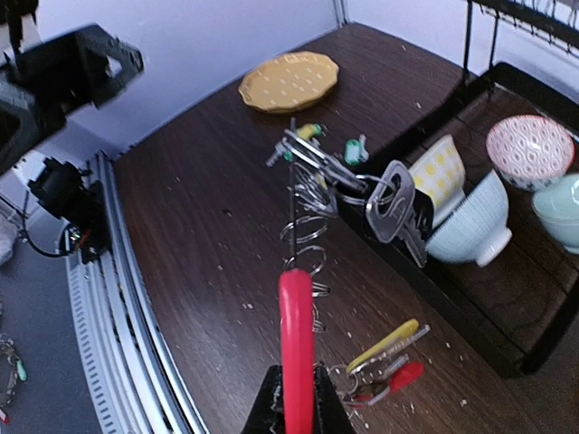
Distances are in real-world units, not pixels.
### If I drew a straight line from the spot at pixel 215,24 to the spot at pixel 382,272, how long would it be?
Just about 0.623m.

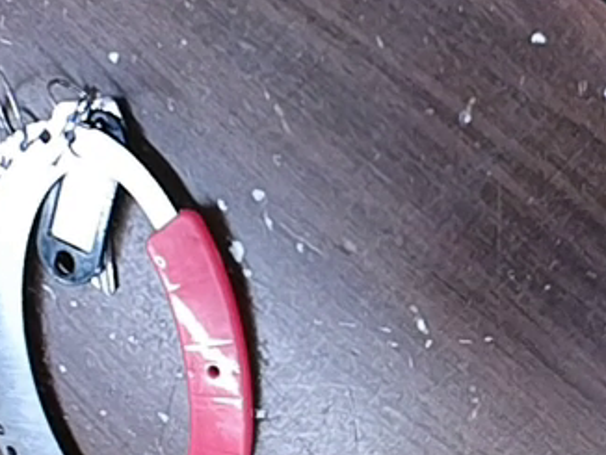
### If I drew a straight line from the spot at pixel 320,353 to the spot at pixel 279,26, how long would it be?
Just about 0.083m.

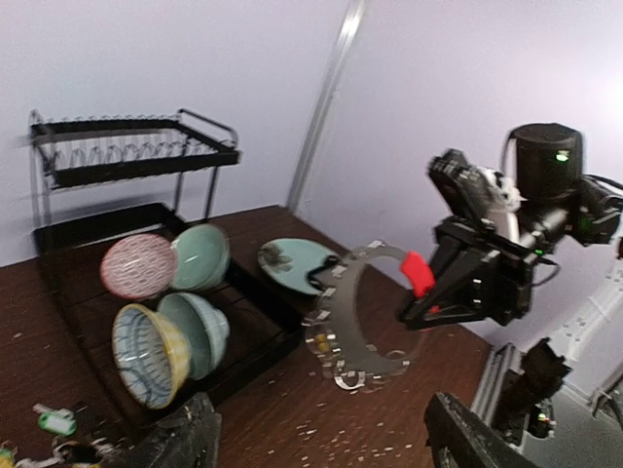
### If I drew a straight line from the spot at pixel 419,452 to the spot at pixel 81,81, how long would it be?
Just about 0.756m.

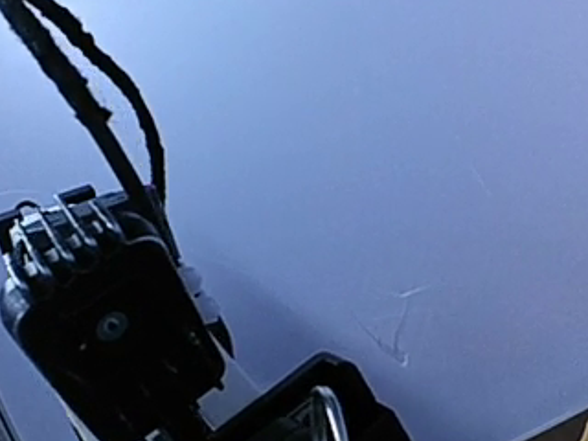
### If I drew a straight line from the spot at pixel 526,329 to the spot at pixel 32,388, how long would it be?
Just about 0.617m.

